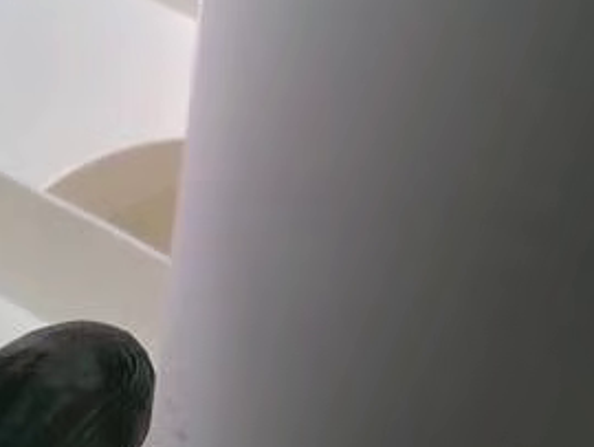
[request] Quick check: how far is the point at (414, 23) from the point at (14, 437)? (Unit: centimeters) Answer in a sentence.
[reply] distance from the point at (414, 23) to the point at (14, 437) is roughly 4.3 cm
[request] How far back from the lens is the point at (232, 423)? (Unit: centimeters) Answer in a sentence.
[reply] Relative to the camera, the point at (232, 423) sits at a depth of 5.9 cm.
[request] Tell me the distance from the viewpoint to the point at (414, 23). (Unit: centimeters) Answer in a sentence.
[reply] Judging by eye, the point at (414, 23) is 4.7 cm from the camera.
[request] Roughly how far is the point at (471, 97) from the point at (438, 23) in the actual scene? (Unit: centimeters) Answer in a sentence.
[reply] Going straight from the point at (471, 97) to the point at (438, 23) covers 0.4 cm.
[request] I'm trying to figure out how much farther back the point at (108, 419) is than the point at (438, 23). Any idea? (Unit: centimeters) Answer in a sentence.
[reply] The distance from the camera to the point at (108, 419) exceeds that to the point at (438, 23) by 2.8 cm.
